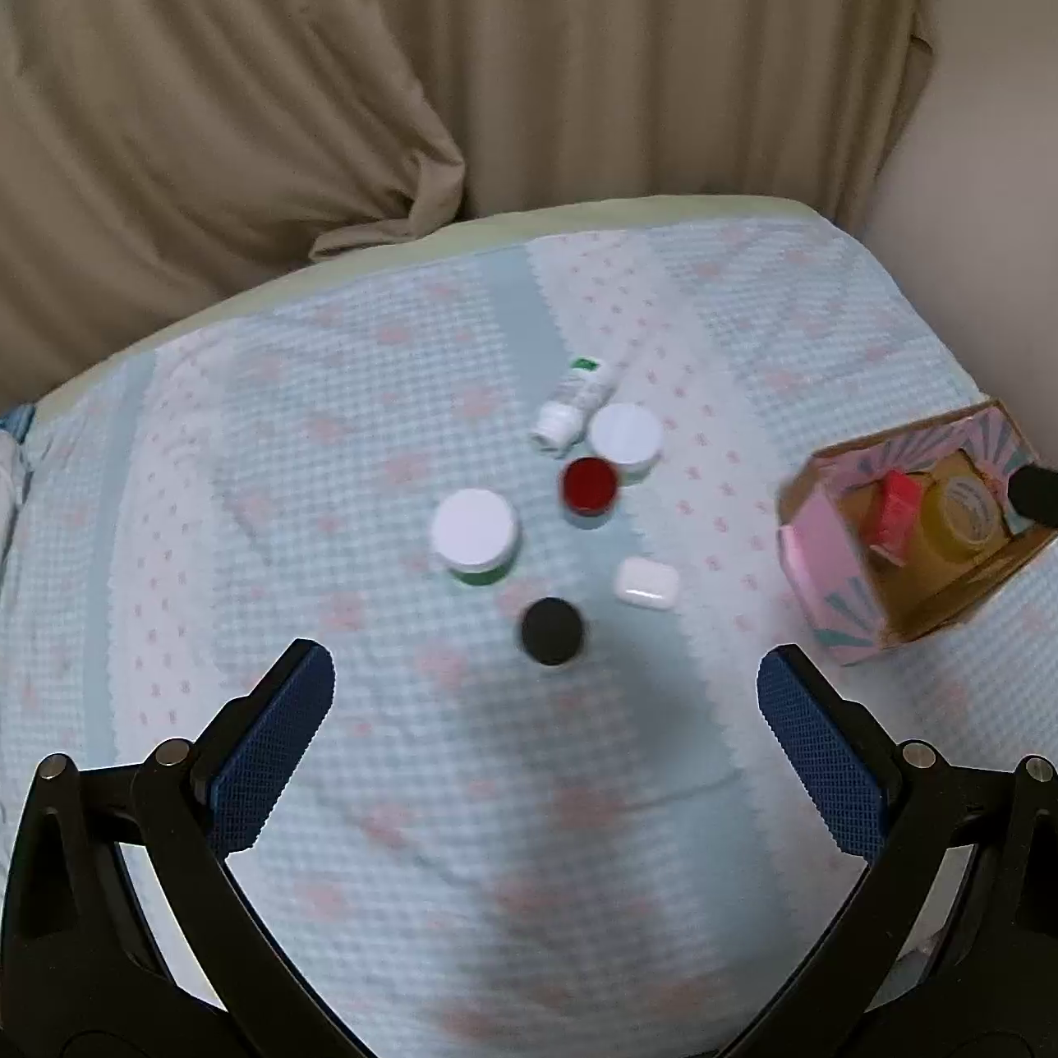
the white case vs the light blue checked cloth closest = light blue checked cloth
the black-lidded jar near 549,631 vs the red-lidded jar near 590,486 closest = black-lidded jar
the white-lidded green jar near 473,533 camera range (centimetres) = 40.2
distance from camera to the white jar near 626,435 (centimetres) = 45.7
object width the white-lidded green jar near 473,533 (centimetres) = 7.4
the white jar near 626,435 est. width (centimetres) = 7.1
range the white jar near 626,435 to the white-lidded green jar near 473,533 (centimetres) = 16.7
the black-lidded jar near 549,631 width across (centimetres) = 5.1
